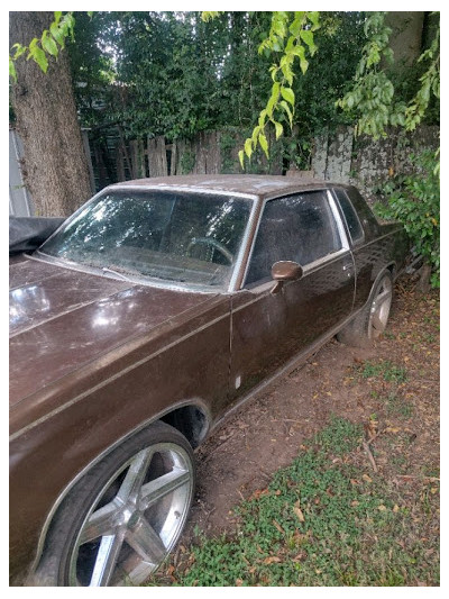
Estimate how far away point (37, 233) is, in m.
2.861
